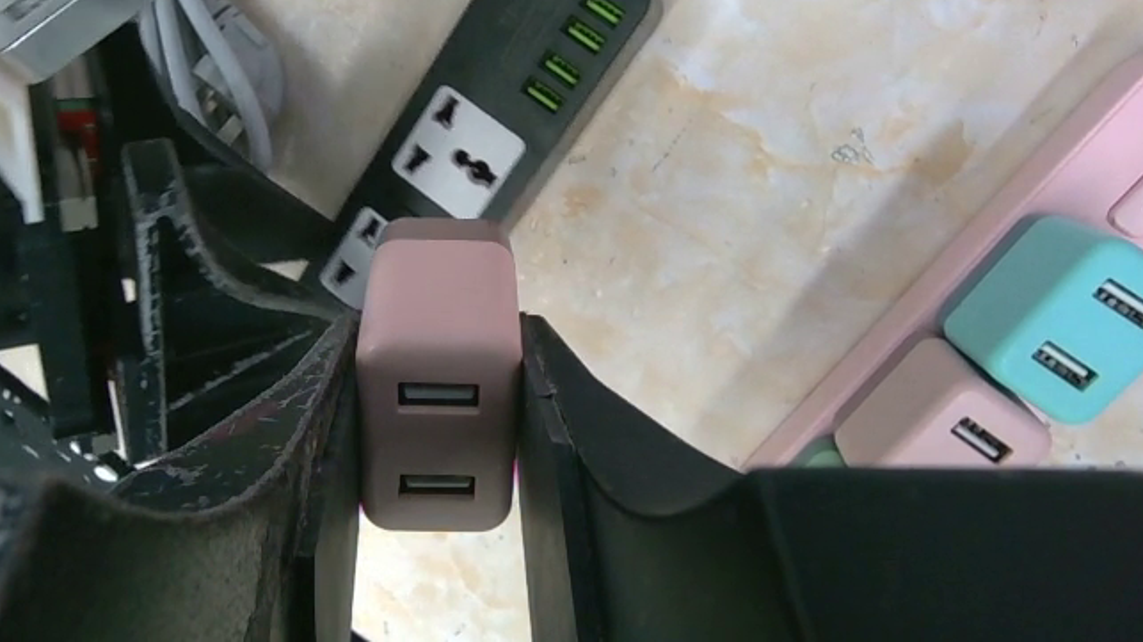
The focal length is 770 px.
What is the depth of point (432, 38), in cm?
27.9
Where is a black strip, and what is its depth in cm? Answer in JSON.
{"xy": [498, 127], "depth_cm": 24.4}
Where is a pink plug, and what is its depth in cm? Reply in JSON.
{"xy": [436, 402], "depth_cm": 12.0}
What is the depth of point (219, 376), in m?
0.20
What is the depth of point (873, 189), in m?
0.24
